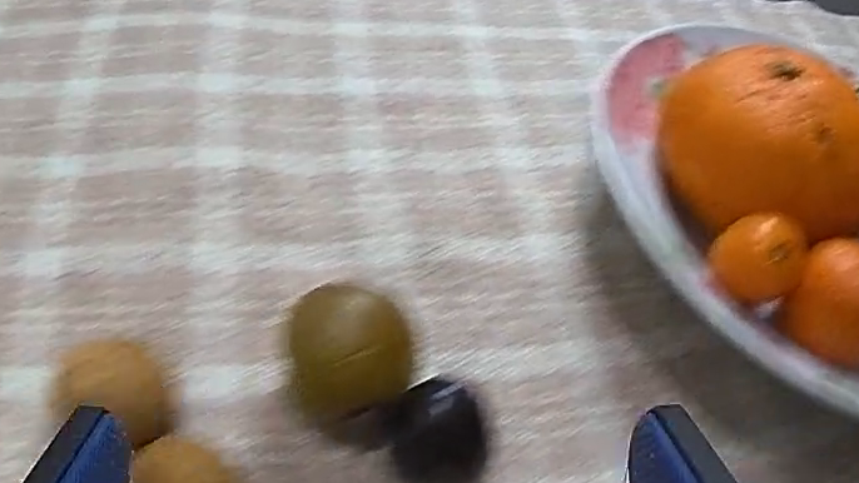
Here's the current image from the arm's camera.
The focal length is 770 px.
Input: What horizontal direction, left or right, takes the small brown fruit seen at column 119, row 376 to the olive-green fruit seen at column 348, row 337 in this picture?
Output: Right.
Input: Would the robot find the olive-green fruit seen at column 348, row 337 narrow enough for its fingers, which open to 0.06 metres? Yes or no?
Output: Yes.
